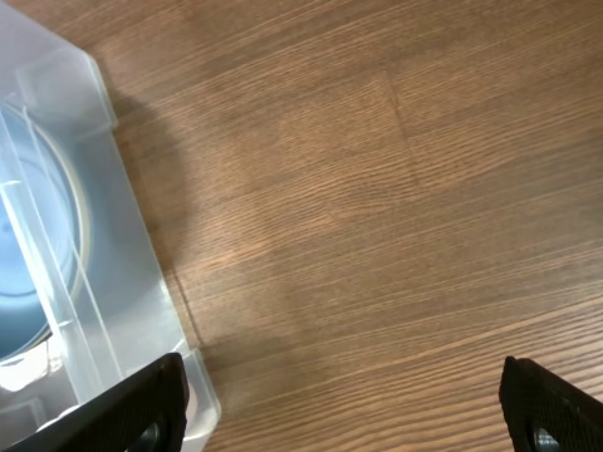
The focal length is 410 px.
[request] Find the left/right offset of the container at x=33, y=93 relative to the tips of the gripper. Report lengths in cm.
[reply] left: 21.2cm
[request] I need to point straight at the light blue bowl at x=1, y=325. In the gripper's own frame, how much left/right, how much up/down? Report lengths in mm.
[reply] left: 287mm, down: 139mm
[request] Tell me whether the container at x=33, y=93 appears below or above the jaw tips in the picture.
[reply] above
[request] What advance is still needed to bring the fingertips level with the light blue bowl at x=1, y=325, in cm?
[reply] 18.9cm
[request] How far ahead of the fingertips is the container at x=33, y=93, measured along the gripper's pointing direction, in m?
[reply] 0.203m
